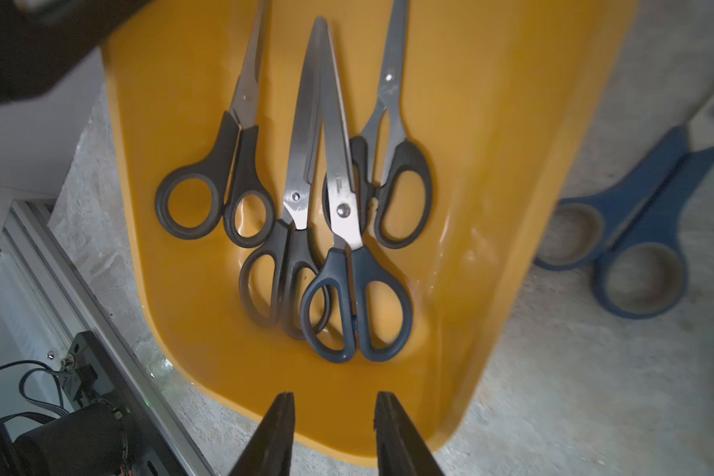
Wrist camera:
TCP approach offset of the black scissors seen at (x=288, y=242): 8.9 centimeters
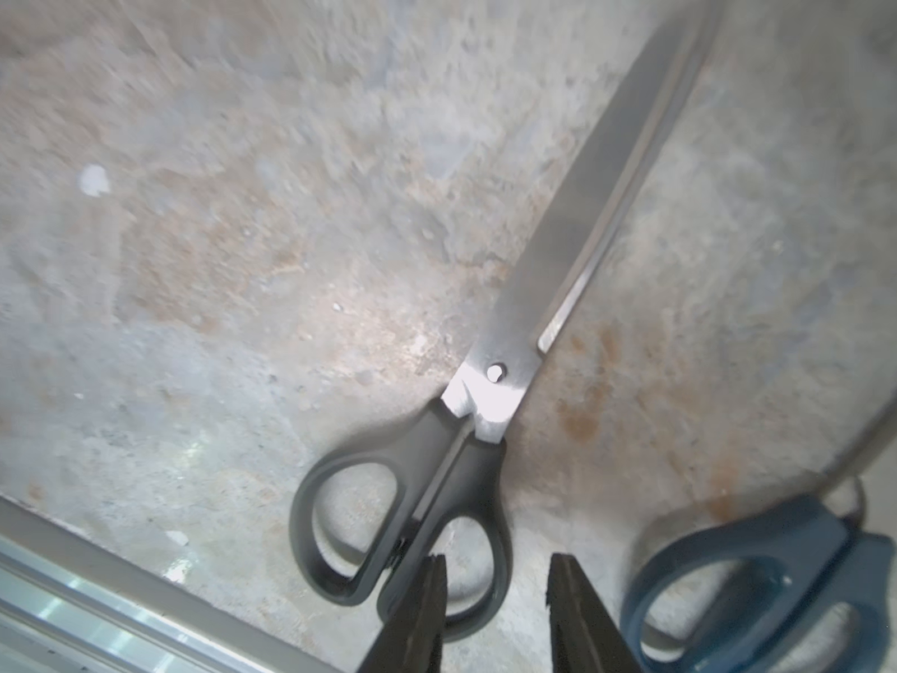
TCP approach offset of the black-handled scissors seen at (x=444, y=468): 1.7 centimeters
